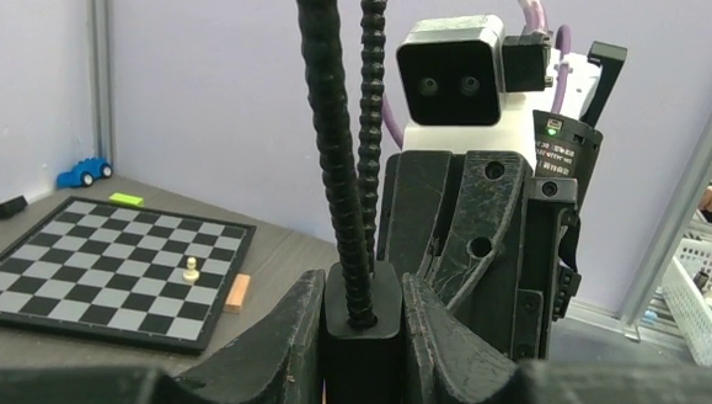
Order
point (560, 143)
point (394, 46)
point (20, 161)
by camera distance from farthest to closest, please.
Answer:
point (20, 161)
point (394, 46)
point (560, 143)

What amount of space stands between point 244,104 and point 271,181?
0.146m

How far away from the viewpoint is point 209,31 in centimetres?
91.9

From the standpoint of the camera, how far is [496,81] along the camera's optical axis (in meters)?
0.216

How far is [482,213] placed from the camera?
0.193 meters

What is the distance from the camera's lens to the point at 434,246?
0.196 meters

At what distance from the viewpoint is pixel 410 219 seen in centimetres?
20.2

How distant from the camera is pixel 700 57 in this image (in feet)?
2.316

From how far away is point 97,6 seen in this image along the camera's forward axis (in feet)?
3.122

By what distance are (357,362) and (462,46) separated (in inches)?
5.56

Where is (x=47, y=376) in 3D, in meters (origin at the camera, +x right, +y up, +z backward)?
(-0.020, -0.011, -0.035)

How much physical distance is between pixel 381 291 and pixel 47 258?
75.8 centimetres

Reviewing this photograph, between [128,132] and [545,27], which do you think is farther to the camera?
[128,132]

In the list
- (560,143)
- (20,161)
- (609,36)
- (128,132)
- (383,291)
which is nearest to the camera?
(383,291)

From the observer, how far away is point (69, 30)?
92.7cm

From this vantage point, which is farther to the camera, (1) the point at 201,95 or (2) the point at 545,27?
(1) the point at 201,95

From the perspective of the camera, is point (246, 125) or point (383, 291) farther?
point (246, 125)

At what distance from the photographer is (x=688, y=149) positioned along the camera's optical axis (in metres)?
0.751

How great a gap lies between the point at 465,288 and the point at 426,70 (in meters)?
0.097

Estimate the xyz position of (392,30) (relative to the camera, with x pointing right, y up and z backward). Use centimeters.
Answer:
(5.7, 26.3, -82.1)

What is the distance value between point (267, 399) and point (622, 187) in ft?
2.772

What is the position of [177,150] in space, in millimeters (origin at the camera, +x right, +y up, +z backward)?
(-340, 97, -1027)

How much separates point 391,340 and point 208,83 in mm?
915
